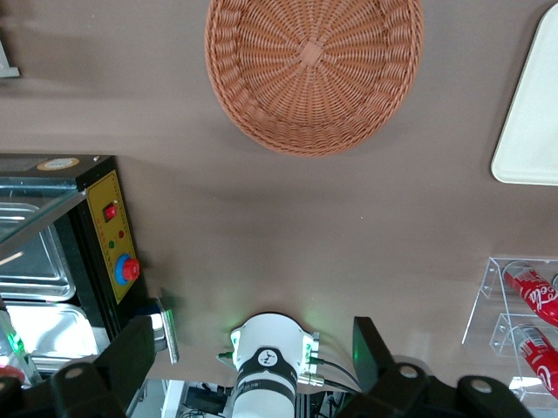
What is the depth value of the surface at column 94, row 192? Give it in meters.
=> about 0.532 m
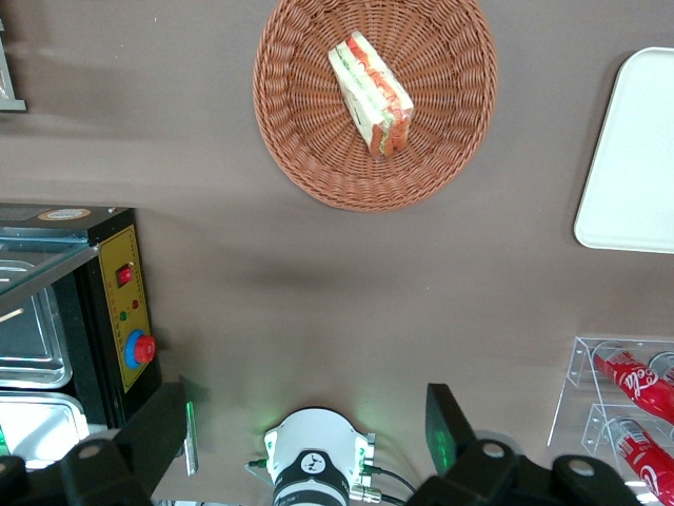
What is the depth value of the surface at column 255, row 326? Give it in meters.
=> about 0.669 m
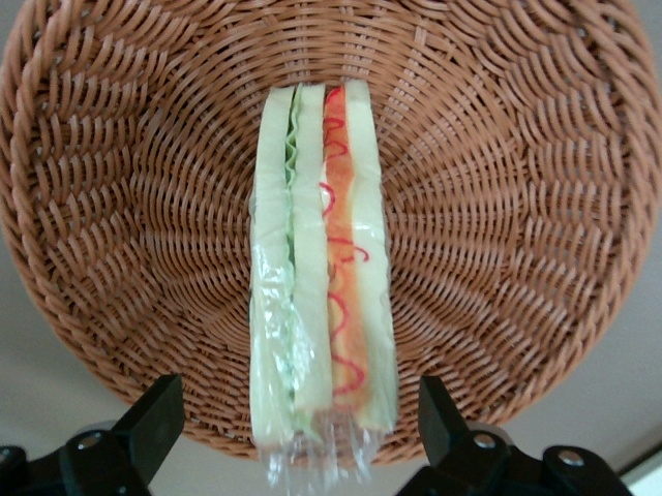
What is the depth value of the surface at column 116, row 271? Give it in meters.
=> about 0.222 m
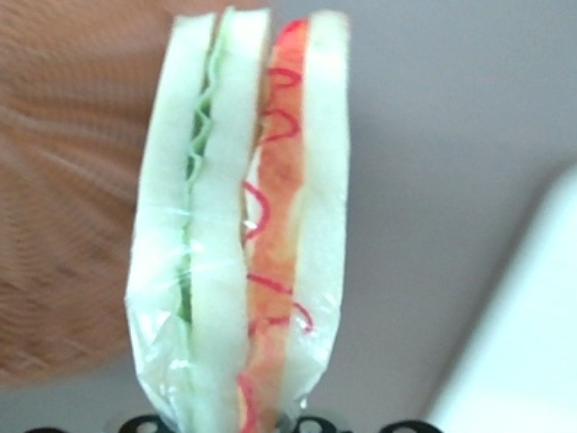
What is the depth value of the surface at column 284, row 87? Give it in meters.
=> about 0.125 m
